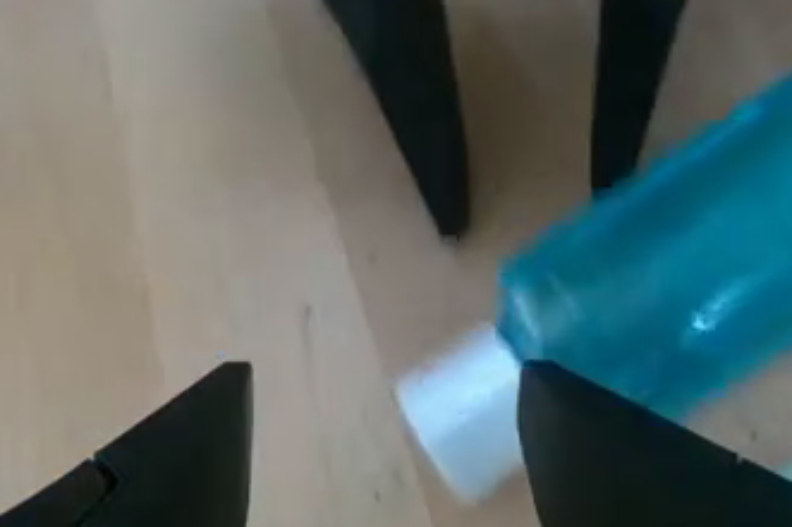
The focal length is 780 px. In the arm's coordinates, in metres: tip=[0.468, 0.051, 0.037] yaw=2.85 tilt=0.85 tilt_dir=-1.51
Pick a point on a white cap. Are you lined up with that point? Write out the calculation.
White cap: pixel (460, 413)
Spot straight below the gripper: (425, 424)
Error right in the image ≈ 0.007 m
Error up in the image ≈ 0.001 m
Image right, in the arm's axes = (cos(yaw), sin(yaw)) = (cos(2.85), sin(2.85)) = (-0.958, 0.287)
Image up, in the arm's axes = (-sin(yaw), cos(yaw)) = (-0.287, -0.958)
Move = error right × image right + error up × image up = 0.007 × (-0.958, 0.287) + 0.001 × (-0.287, -0.958) = (-0.007, 0.001) m
Target = tip + move = (0.468, 0.051) + (-0.007, 0.001) = (0.461, 0.052) m
Distance to move = √((-0.007)² + 0.001²) = 0.007 m
Lined up (within 0.02 m)? 0.007 < 0.02, so yes
